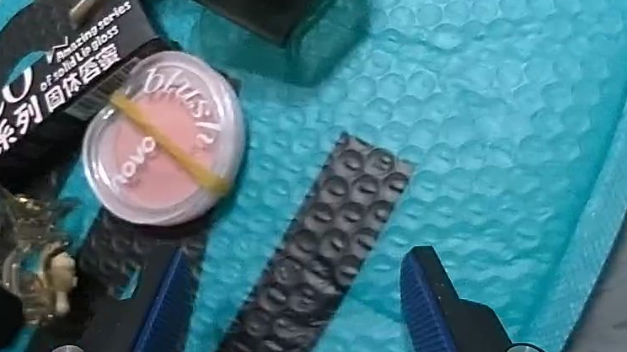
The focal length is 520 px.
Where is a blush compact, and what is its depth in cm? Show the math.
Location: (163, 150)
Endpoints: (115, 216), (221, 75)
Apparent size = √((221 − 115)² + (216 − 75)²) = 176 px
Actual size ≈ 5.5 cm
Depth = focal length × actual size ÷ apparent size = 520 × 5.5 ÷ 176 = 16.2 cm
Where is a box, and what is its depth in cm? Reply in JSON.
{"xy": [32, 124], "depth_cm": 16.2}
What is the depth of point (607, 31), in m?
0.138
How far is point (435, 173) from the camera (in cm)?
14.1
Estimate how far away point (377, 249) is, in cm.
13.9
